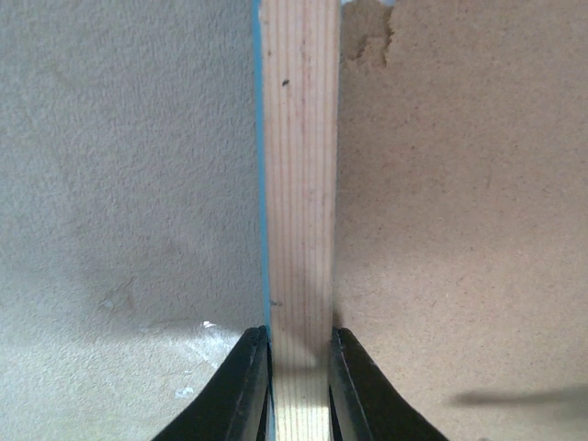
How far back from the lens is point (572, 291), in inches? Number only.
4.1

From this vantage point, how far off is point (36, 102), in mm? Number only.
75

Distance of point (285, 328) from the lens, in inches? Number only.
3.0

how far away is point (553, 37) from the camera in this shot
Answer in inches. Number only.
3.1

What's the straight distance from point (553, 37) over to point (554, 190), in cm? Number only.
3.7

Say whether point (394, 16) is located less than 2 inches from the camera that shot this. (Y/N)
N

